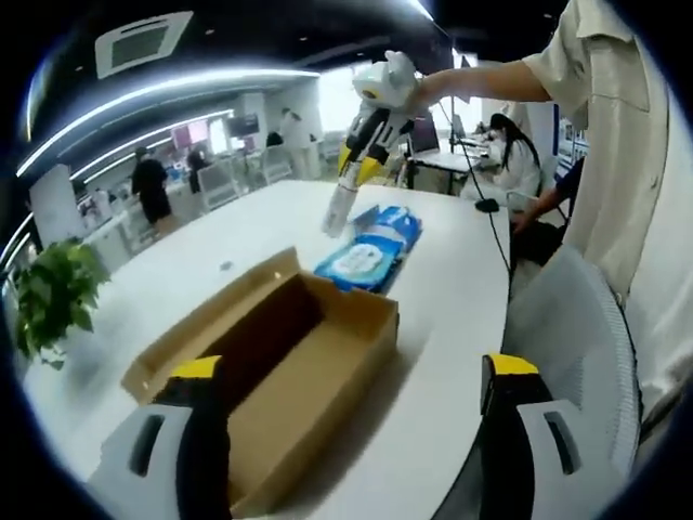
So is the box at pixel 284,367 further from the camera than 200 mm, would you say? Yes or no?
Yes.
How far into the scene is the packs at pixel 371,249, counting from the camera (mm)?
450 mm.
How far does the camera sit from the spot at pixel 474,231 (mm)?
557 mm.
